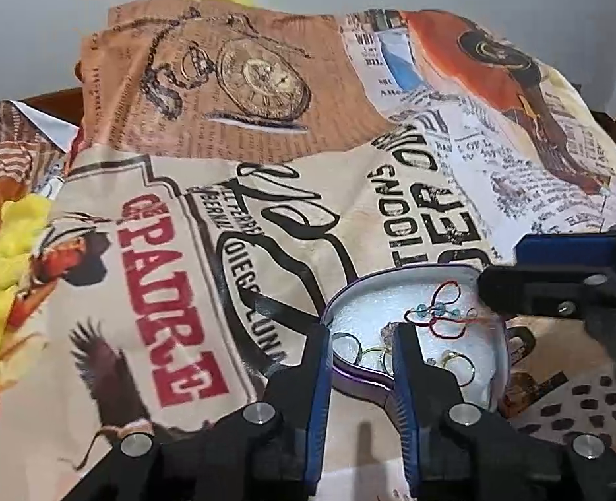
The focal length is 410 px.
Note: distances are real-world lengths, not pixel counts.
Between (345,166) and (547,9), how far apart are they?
158.1 cm

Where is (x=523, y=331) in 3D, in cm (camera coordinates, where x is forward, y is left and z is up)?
(21.9, -13.0, -5.1)

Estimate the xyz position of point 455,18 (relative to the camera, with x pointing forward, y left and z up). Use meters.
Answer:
(0.642, -0.267, 0.442)

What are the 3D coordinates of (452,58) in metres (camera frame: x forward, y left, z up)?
(0.595, -0.236, 0.323)

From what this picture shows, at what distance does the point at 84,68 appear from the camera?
0.409 meters

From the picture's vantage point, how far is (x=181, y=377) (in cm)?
19.4

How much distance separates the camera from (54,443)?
0.564 ft

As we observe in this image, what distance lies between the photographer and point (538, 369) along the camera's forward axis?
0.633 feet

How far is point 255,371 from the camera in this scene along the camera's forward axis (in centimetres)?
21.2

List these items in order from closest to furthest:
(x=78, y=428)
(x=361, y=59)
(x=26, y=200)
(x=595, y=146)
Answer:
(x=78, y=428) < (x=26, y=200) < (x=595, y=146) < (x=361, y=59)

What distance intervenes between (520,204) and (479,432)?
0.905ft

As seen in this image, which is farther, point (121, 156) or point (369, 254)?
point (121, 156)

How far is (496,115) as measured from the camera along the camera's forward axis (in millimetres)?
432

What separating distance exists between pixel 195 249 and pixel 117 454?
18.2 cm

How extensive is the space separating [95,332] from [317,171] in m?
0.245

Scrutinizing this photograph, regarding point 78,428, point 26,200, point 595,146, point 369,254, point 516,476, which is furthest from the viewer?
point 595,146

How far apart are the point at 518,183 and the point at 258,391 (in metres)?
0.263

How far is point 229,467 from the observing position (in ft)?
0.221

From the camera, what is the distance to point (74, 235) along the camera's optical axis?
0.773ft

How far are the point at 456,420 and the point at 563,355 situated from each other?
16.3 centimetres

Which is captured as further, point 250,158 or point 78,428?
point 250,158

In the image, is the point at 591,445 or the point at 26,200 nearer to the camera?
the point at 591,445

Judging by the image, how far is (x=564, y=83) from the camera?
0.582m
